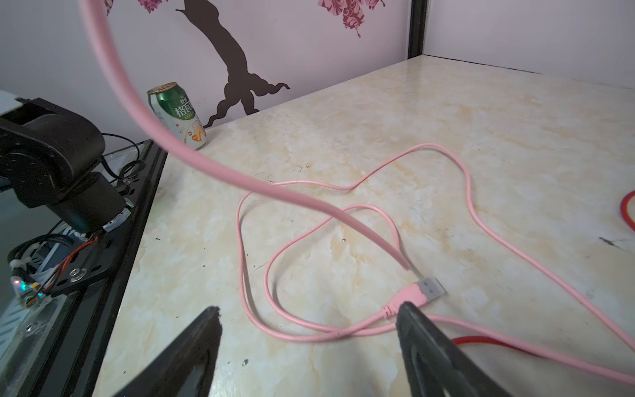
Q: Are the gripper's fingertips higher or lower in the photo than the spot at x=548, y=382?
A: Higher.
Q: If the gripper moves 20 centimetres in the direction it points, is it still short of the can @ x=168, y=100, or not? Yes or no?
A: Yes.
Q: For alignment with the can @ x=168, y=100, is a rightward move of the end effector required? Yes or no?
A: No.
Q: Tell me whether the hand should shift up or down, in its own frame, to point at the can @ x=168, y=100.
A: Up.
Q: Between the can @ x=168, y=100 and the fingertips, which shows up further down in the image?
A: The fingertips.
